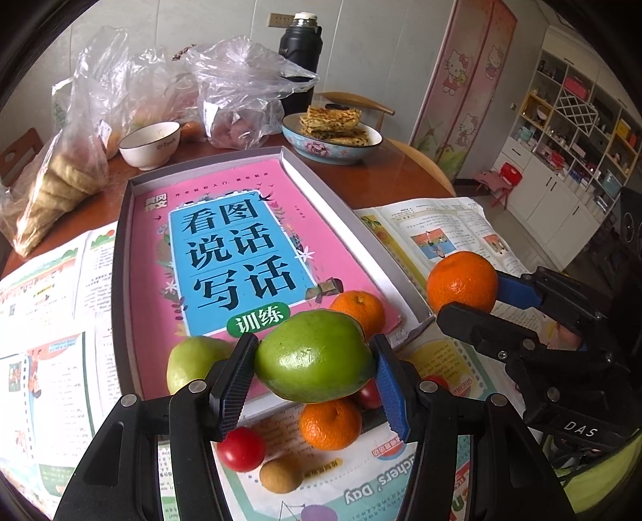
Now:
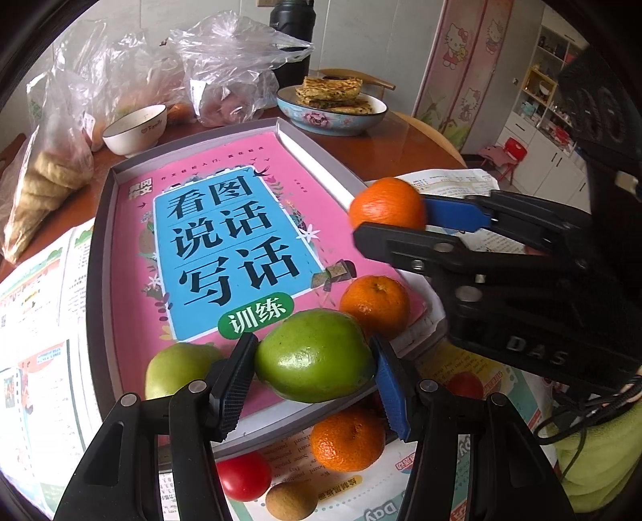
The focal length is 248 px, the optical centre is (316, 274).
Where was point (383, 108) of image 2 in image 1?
[379, 140]
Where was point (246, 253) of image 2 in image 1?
[251, 268]
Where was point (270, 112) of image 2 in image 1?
[275, 138]
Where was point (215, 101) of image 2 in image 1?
[225, 124]
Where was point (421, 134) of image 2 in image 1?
[414, 164]
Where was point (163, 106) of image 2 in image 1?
[176, 124]
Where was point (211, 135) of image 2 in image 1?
[221, 159]
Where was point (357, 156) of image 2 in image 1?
[351, 185]
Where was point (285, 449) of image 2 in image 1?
[278, 431]
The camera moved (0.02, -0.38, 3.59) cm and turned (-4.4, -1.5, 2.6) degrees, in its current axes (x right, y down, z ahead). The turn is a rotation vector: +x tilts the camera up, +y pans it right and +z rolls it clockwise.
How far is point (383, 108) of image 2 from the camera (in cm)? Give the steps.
Same point in image 1: (379, 140)
Lens distortion: too large to triangulate
Estimated depth ≈ 33.5 cm
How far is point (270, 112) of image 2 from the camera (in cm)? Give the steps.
Same point in image 1: (275, 138)
Lens distortion: too large to triangulate
Estimated depth ≈ 37.3 cm
